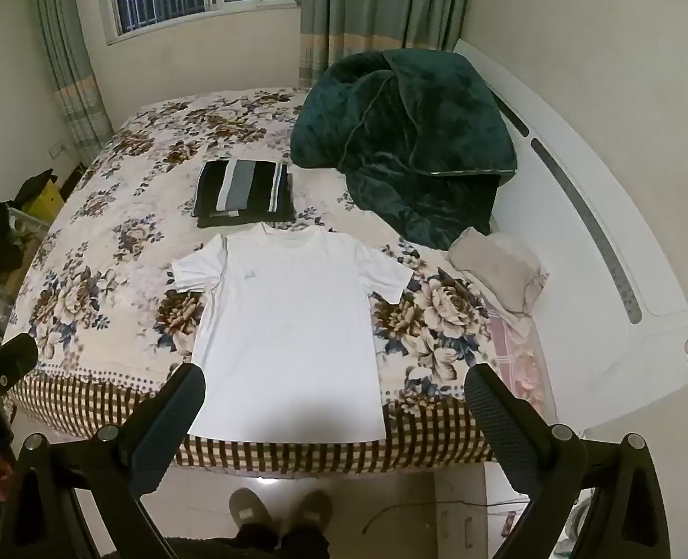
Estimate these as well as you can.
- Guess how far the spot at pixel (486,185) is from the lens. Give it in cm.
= 101.3
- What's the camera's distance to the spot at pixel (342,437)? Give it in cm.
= 59.9
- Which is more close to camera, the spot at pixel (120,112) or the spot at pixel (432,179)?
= spot at pixel (432,179)
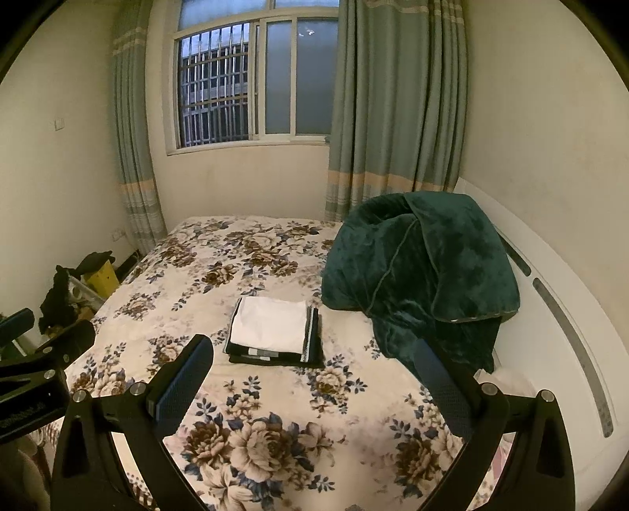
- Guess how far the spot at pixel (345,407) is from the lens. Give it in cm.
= 62.7
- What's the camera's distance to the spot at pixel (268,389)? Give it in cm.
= 66.8
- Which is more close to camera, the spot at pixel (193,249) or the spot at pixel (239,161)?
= spot at pixel (193,249)
